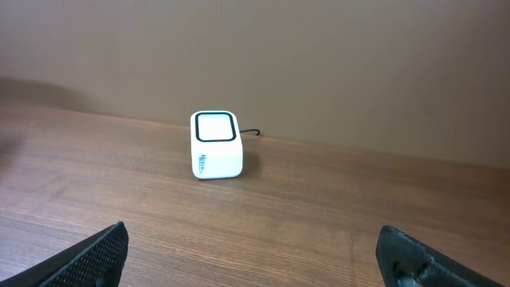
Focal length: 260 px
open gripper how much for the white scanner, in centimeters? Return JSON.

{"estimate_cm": 8.7}

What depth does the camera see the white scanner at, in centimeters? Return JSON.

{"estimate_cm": 44.8}

